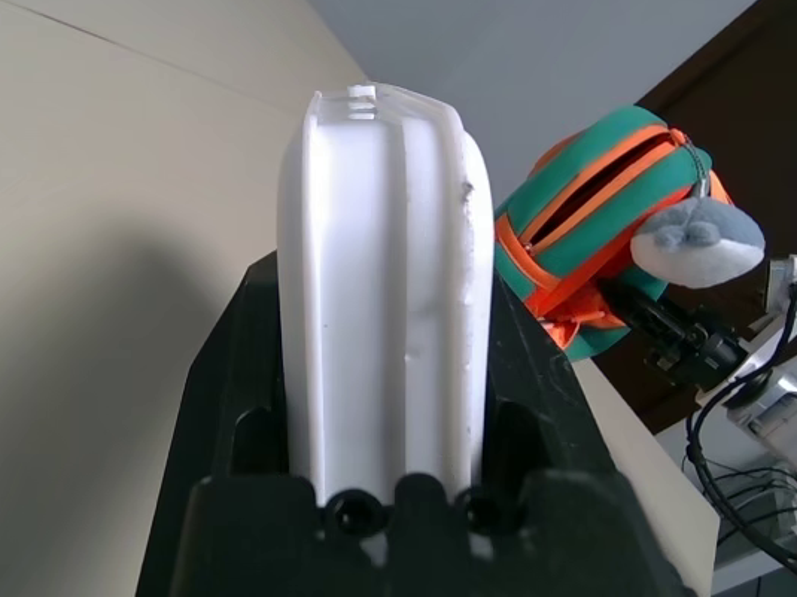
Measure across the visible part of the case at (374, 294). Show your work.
Actual size ~ 2.8 cm
Edges: (279, 294), (489, 294)
Apparent size = 489 - 279 = 210 px
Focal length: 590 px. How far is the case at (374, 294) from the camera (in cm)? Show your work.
Depth = focal length * actual size / apparent size = 590 * 2.8 / 210 = 7.9 cm
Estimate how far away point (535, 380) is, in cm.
8.1
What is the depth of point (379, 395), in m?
0.077
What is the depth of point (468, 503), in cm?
6.4
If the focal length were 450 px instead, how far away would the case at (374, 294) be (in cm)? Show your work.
Depth = focal length * actual size / apparent size = 450 * 2.8 / 210 = 6.0 cm
